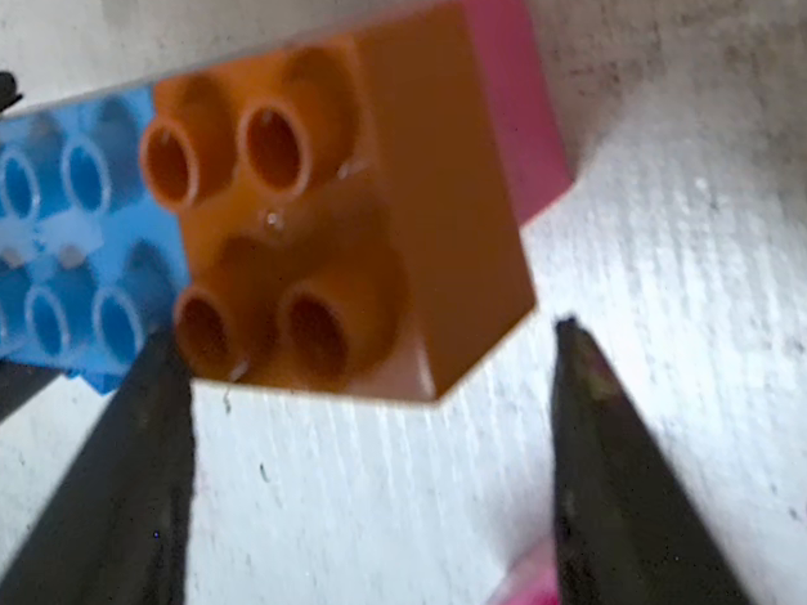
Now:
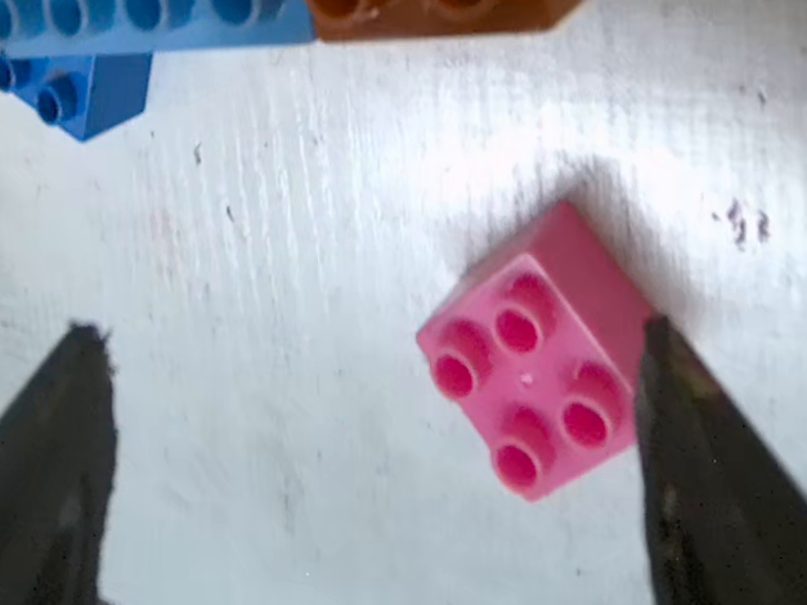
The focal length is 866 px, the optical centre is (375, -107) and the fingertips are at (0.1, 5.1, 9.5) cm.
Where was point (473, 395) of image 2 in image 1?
out of view
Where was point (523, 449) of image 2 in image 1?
out of view
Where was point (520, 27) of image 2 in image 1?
[405, 396]
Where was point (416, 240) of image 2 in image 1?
[455, 518]
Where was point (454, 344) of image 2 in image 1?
out of view
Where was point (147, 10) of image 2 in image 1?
[50, 332]
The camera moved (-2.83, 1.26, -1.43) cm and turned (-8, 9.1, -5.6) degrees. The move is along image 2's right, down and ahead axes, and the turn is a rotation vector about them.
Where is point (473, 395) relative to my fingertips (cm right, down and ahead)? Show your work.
Same point in image 1: out of view, so can't triangulate
Depth by eye ≈ 14.5 cm
Right of the camera ≈ 1.6 cm
Down from the camera ≈ 7.9 cm
Offset = (right, down, depth) - fingertips = (1.6, 7.9, 14.5) - (0.1, 5.1, 9.5) = (1.5, 2.8, 5.0) cm
Would closing now pinch that exact spot? no
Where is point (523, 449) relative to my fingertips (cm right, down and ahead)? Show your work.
Same point in image 1: out of view, so can't triangulate
Depth by eye ≈ 14.2 cm
Right of the camera ≈ 2.4 cm
Down from the camera ≈ 8.5 cm
Offset = (right, down, depth) - fingertips = (2.4, 8.5, 14.2) - (0.1, 5.1, 9.5) = (2.3, 3.4, 4.7) cm
Would closing now pinch that exact spot? no
